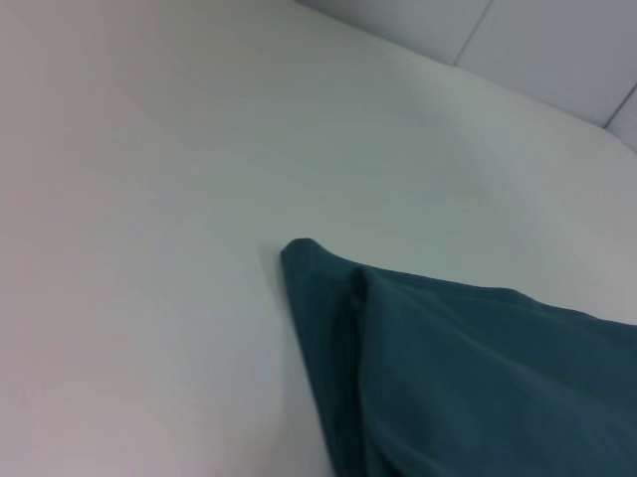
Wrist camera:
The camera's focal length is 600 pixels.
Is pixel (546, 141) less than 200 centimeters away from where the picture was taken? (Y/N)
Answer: Y
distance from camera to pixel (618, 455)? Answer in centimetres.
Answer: 33.9 centimeters
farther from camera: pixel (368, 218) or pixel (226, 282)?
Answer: pixel (368, 218)
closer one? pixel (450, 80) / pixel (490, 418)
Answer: pixel (490, 418)
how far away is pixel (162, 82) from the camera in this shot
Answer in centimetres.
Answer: 47.4 centimeters
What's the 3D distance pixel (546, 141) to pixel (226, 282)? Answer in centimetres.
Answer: 70.8 centimeters
